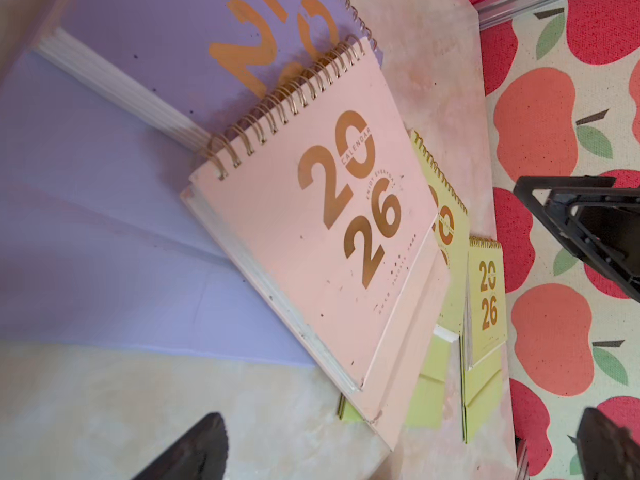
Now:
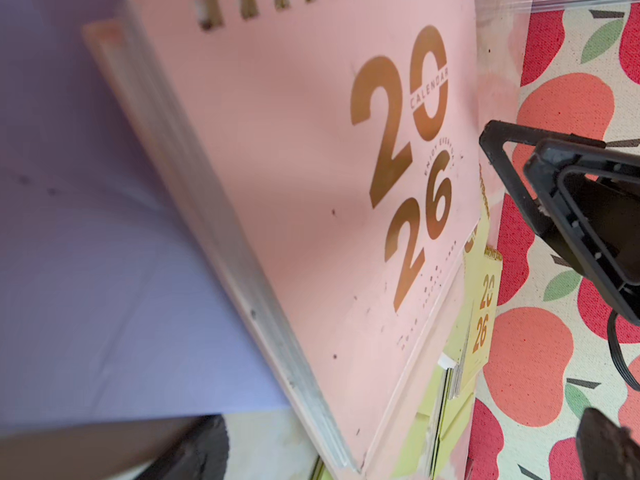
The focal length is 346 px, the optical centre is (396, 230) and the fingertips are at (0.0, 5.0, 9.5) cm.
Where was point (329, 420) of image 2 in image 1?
[330, 354]
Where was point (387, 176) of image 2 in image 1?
[335, 208]
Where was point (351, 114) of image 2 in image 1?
[300, 185]
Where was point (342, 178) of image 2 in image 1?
[302, 219]
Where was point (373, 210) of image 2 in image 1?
[329, 231]
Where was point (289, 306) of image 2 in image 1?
[288, 291]
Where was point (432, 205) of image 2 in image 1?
[380, 216]
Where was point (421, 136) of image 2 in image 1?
[356, 176]
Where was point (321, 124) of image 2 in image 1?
[285, 196]
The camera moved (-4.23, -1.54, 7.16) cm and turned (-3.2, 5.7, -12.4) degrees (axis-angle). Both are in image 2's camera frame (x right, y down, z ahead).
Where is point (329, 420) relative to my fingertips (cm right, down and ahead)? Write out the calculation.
Match in image 1: (330, 354)
Lens distortion: small
Without the rotation = (330, 354) rotated by (3.2, -5.7, 12.4) degrees = (272, 315)
Disparity in y = 315 - 420 = -105 px
Pixels from centre = 315 - 230 = 85 px
Depth = (focal length · move down - pixels from centre · move ahead) / disparity = (346 · (-1.54) - 85 · 7.16) / (-105) = (-532.84 - 608.6) / (-105) = -1141.44 / (-105) = 10.9 cm
Right of the camera ≈ -2.1 cm
Down from the camera ≈ 5.6 cm
From the fingertips = (right, down, depth) - fingertips = (-2.1, 5.6, 10.9) - (0.0, 5.0, 9.5) = (-2.1, 0.6, 1.4) cm
Would the fingertips close on that exact spot? maybe
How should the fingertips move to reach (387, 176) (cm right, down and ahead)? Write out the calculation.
Match in image 1: (335, 208)
Lens distortion: small
Without the rotation = (335, 208) rotated by (3.2, -5.7, 12.4) degrees = (307, 171)
Disparity in x = 307 - 387 = -80 px
Pixels from centre = 307 - 396 = -89 px
Depth = (focal length · move right - pixels from centre · move ahead) / disparity = (346 · (-4.23) - (-89) · 7.16) / (-80) = (-1463.58 - (-637.24)) / (-80) = -826.34 / (-80) = 10.3 cm
Right of the camera = (x - centre x) · depth / focal length = (387 - 396) · 10.3 / 346 = -0.3 cm
Down from the camera = (y - centre y) · depth / focal length = (176 - 230) · 10.3 / 346 = -1.6 cm
From the fingertips = (right, down, depth) - fingertips = (-0.3, -1.6, 10.3) - (0.0, 5.0, 9.5) = (-0.3, -6.6, 0.8) cm
Would the fingertips close on that exact spot? no
